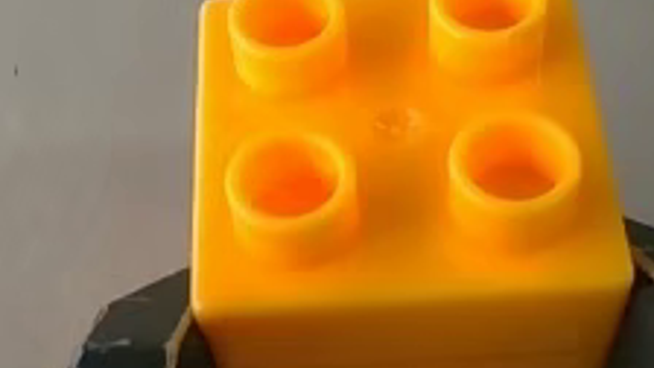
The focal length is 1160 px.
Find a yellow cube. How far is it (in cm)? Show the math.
Pixel: (410, 246)
Edges: (193, 238), (621, 216)
Apparent span = sqrt((621 - 193)**2 + (238 - 216)**2) = 429 px
Physical span ~ 3.2 cm
Distance from the camera = focal length * physical span / apparent span = 1160 * 3.2 / 429 = 8.7 cm
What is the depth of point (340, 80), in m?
0.10
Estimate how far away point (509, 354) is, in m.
0.09
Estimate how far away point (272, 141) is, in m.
0.09
